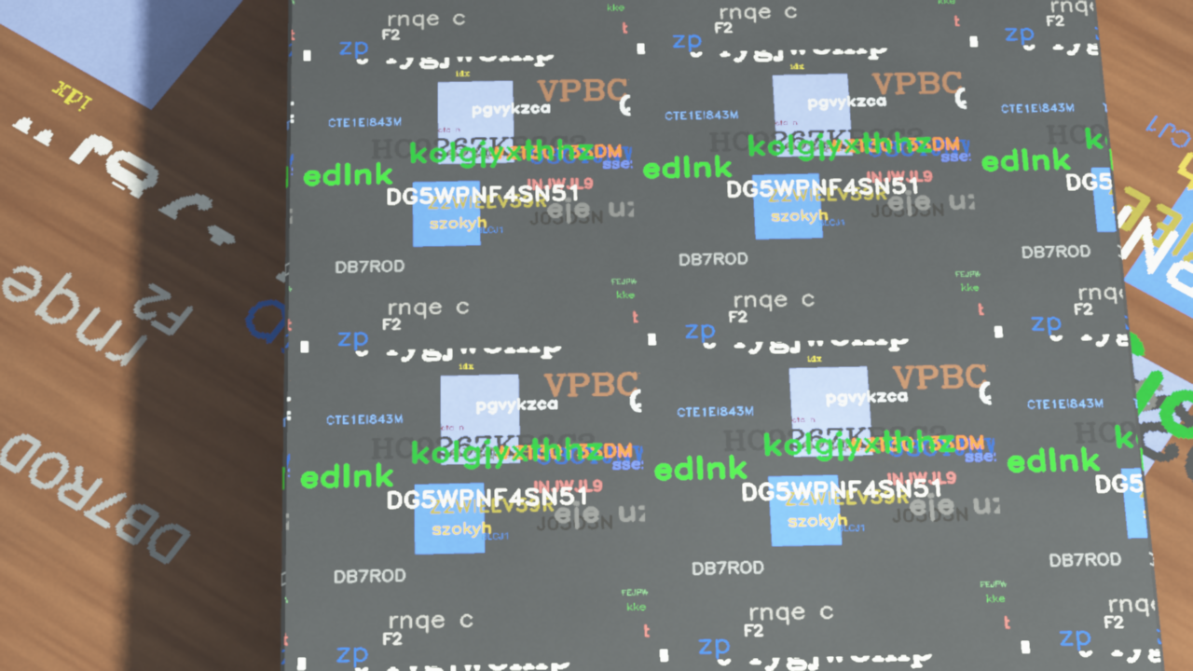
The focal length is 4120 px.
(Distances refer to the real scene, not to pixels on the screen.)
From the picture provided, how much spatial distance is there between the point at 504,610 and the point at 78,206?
16.7cm

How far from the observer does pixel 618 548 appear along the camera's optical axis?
2.498ft

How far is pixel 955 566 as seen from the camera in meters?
0.760

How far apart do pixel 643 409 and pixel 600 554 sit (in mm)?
32

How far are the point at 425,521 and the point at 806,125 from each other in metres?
0.113

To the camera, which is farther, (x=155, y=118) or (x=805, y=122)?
(x=155, y=118)

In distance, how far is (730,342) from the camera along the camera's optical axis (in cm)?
78.3

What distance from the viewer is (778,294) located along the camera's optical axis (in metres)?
0.788

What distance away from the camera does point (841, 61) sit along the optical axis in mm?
814

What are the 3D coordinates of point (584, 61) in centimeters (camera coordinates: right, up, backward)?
(-0.2, 5.4, -81.4)

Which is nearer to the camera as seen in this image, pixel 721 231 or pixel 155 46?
pixel 721 231

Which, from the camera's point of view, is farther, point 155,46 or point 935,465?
point 155,46

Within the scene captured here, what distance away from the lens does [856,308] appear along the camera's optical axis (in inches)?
30.96

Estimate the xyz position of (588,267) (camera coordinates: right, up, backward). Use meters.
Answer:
(-0.002, 0.013, -0.791)

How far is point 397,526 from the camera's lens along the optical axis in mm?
764

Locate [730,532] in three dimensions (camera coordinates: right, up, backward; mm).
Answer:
(25, -37, -763)

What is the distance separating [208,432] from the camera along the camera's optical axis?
2.768 feet

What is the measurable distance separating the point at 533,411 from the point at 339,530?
0.044 metres

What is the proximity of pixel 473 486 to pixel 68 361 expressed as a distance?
0.123m

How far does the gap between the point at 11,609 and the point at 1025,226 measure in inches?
8.49

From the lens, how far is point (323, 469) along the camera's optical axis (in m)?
0.769
